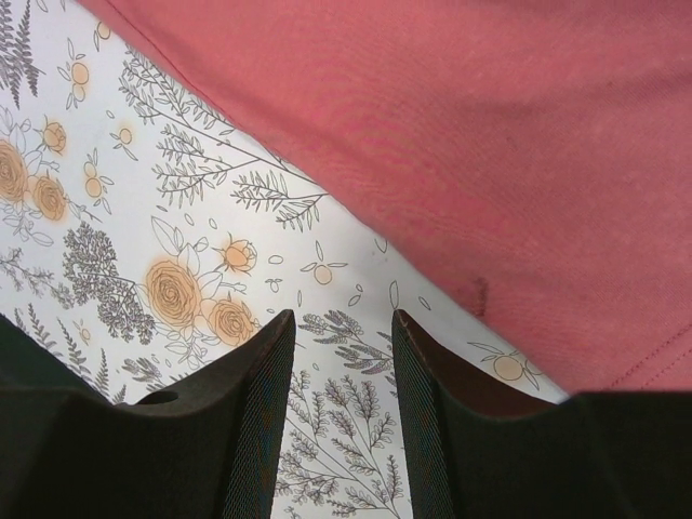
In camera coordinates, the surface at (389, 251) has a depth of 0.18 metres.
The photo places the surface at (335, 393) at a depth of 0.21 metres.
Looking through the camera, the surface at (648, 171) is about 0.14 metres away.
The surface at (101, 175) sits 0.24 metres from the camera.
